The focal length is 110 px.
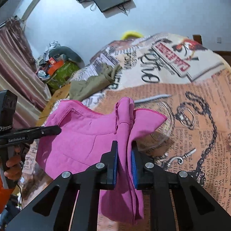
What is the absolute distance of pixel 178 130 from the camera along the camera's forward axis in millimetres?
173

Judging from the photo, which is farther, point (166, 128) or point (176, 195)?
point (166, 128)

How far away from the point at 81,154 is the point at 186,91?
0.267 metres

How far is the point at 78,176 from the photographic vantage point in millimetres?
69

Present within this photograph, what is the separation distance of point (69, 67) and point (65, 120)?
5.349 ft

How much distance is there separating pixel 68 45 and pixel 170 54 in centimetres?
168.8

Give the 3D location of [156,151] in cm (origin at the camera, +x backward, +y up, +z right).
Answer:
(-16.2, -5.9, 6.6)

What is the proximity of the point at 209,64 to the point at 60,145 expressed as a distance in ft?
1.433

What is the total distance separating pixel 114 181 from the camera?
0.066 m

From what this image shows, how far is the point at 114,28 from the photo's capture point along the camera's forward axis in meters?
1.106

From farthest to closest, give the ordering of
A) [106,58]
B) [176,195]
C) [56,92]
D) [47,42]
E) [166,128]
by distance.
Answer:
[47,42]
[56,92]
[106,58]
[166,128]
[176,195]

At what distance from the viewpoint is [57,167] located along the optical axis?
16.1 cm

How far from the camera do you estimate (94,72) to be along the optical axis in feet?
2.095

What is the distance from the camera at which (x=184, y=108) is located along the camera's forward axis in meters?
0.199

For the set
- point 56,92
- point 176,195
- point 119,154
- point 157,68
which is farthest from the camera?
point 56,92

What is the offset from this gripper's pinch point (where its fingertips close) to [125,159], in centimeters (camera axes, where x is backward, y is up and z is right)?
(2.9, -0.2, 0.0)

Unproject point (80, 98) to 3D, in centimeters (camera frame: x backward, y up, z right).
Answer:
(-44.4, 7.1, -15.0)

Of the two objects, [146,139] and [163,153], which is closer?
[163,153]

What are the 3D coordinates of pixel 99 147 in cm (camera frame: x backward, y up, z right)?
(-14.8, -4.5, -2.3)

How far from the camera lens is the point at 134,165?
7.9 cm

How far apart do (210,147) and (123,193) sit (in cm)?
15.7

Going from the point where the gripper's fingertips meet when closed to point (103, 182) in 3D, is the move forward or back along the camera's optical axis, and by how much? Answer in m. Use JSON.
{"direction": "back", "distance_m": 0.064}

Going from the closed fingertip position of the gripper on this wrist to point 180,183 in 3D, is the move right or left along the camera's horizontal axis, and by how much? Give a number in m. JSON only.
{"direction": "right", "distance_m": 0.032}

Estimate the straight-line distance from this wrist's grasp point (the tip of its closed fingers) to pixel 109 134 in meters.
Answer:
0.031

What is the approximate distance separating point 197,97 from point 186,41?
304 mm

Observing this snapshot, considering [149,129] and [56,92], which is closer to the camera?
[149,129]

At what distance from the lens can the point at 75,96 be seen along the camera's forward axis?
506mm
